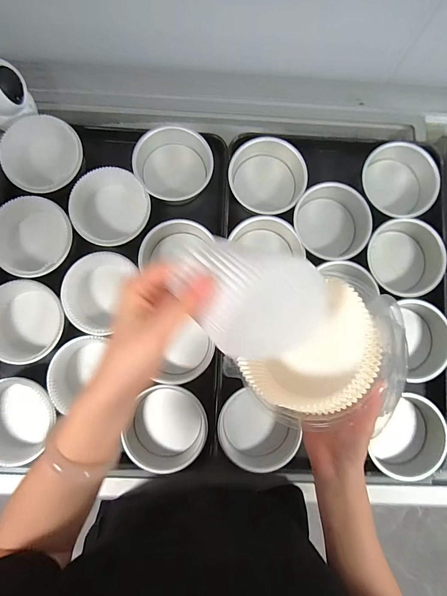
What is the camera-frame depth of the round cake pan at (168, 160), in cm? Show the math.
Opposite edges: (131, 164), (214, 164)
Real span across the line of sight ≈ 15.2 cm
Apparent span = 214 - 131 = 83 px
Focal length ≈ 340 px
Distance from the camera = focal length × real span / apparent span = 340 × 15.2 / 83 = 62.3 cm
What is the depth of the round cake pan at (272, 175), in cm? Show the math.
Opposite edges: (228, 175), (307, 175)
Real span across the line of sight ≈ 14.8 cm
Apparent span = 307 - 228 = 79 px
Distance from the camera = focal length × real span / apparent span = 340 × 14.8 / 79 = 63.7 cm
